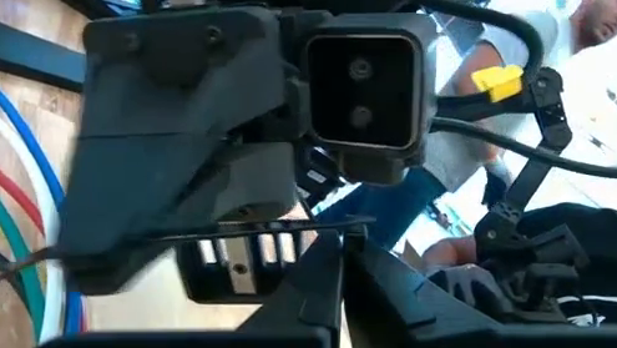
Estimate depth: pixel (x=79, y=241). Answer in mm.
roughly 79 mm
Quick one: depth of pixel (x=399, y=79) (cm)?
roughly 15.3 cm
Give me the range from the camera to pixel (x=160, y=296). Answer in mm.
roughly 225 mm
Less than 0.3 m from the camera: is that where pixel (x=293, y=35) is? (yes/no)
yes
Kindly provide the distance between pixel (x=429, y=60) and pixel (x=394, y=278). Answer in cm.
roughly 10.4 cm
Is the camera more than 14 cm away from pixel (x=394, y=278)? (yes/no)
no
